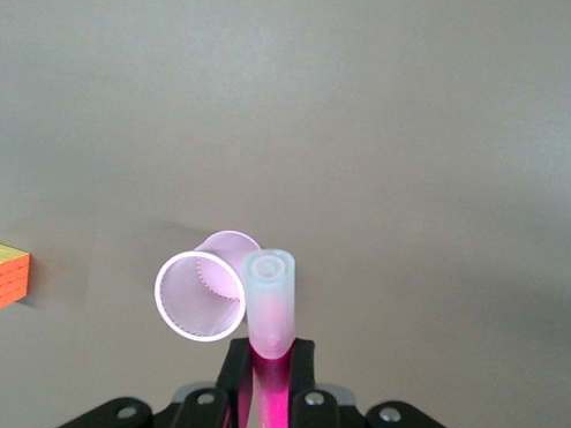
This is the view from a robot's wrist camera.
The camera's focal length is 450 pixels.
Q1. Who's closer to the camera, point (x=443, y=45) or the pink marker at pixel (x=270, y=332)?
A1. the pink marker at pixel (x=270, y=332)

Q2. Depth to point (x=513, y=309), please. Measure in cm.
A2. approximately 46.0 cm

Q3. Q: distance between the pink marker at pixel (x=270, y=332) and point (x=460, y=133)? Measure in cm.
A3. approximately 36.3 cm

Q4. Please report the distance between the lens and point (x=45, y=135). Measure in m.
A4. approximately 0.527 m

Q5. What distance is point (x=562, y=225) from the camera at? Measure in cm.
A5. approximately 43.4 cm

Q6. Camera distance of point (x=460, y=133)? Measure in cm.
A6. approximately 43.7 cm

